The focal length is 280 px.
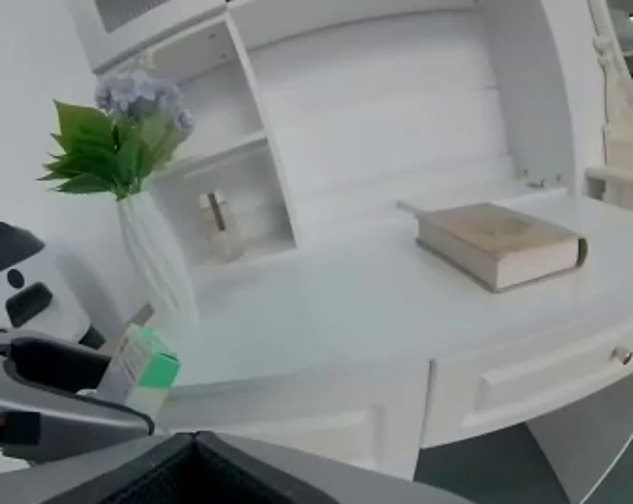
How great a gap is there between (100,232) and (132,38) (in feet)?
1.980

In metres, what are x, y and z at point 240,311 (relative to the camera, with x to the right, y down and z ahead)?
(-0.110, 0.088, 0.408)

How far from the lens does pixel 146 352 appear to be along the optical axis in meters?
0.132

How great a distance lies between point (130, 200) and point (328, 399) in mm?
339

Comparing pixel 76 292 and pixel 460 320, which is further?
pixel 76 292

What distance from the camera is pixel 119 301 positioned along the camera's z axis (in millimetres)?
816

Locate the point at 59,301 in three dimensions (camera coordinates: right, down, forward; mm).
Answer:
(-690, 125, 555)

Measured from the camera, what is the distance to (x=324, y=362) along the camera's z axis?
0.279 meters

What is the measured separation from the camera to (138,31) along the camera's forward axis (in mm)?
412

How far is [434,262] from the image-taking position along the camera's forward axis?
45.2cm

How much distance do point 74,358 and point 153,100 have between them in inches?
12.43

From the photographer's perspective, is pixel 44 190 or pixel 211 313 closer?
pixel 211 313

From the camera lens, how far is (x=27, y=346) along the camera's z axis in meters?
0.115

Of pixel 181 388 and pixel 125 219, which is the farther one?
pixel 125 219

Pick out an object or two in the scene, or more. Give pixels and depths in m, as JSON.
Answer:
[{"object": "packet", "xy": [149, 363], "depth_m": 0.126}]

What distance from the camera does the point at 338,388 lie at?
0.931 feet

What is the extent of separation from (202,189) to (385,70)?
0.589m

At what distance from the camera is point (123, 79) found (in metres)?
0.282
